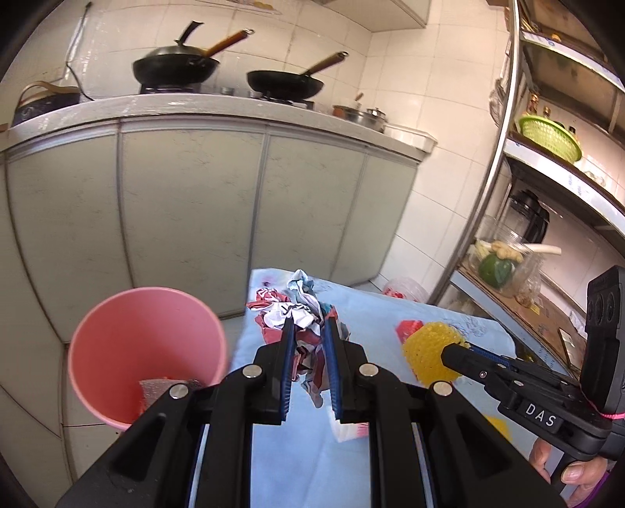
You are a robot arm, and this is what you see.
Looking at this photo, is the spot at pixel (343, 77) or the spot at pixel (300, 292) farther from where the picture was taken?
the spot at pixel (343, 77)
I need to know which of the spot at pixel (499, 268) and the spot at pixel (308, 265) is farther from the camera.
the spot at pixel (308, 265)
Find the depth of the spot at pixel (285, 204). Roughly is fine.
approximately 75 cm
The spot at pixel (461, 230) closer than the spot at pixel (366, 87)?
yes
